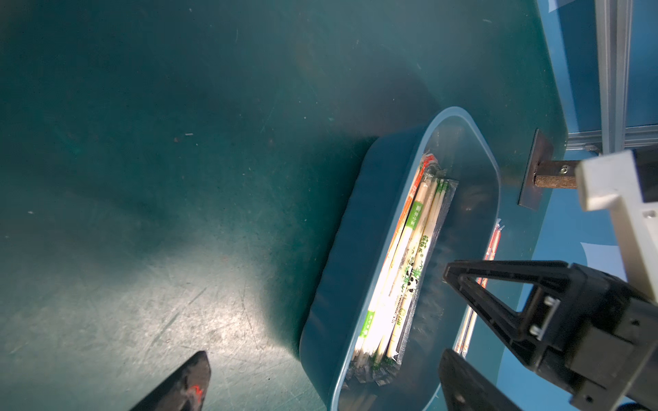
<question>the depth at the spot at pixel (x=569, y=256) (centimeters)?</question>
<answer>56.1 cm</answer>
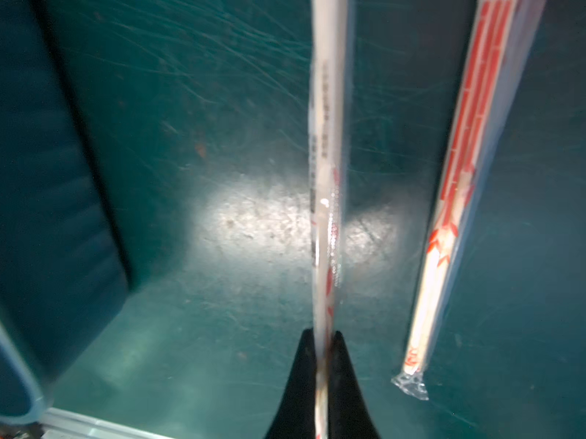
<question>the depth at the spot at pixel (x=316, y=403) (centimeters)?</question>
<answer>7.8 cm</answer>
